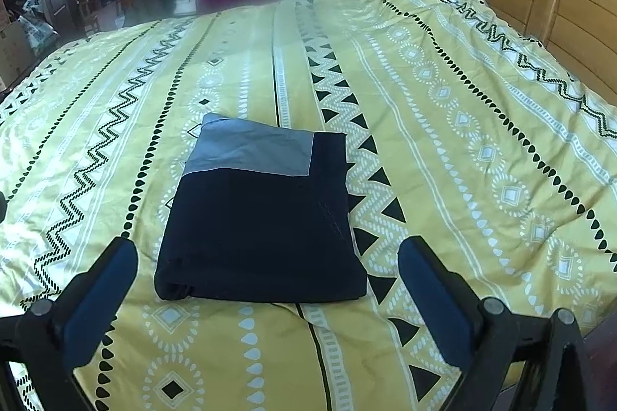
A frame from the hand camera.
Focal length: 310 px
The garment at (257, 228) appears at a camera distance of 36.6 centimeters.
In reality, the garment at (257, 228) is 23.2 centimeters wide.
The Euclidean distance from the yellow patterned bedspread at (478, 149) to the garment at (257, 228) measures 41.6 centimeters.
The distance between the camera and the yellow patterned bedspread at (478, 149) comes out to 45.4 centimeters.
